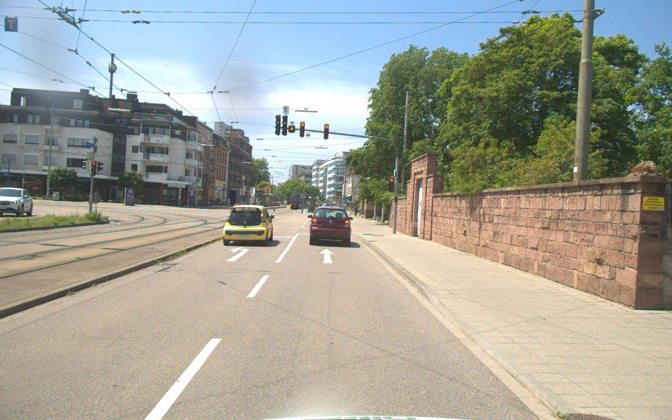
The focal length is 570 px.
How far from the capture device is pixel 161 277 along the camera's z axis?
38.8 ft

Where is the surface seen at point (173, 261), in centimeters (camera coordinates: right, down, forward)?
(-443, 137, 1489)

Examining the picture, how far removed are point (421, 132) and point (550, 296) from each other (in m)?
33.3

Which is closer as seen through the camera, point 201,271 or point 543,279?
point 543,279

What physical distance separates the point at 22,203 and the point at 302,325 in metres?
31.3

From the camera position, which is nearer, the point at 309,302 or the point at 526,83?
the point at 309,302

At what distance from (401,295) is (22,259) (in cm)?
886

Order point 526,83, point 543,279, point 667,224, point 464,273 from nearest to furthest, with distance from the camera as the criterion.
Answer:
1. point 667,224
2. point 543,279
3. point 464,273
4. point 526,83

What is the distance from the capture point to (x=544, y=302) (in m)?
9.04

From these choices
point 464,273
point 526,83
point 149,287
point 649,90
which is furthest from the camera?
point 649,90

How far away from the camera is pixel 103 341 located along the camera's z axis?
6341mm

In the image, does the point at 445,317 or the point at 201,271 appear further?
the point at 201,271

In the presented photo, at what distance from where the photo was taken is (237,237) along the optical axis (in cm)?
2047

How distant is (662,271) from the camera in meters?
8.65

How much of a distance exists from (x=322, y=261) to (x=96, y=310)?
7.99 metres

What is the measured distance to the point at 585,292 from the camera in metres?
10.0

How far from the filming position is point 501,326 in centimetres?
733

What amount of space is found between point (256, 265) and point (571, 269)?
24.5ft

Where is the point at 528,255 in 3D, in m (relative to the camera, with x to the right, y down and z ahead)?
(4.38, 1.09, 13.20)

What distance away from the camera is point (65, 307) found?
327 inches

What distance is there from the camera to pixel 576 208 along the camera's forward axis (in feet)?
35.7

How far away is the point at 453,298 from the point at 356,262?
6.46m

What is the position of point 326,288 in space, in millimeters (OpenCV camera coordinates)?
(-283, 1464, 10625)
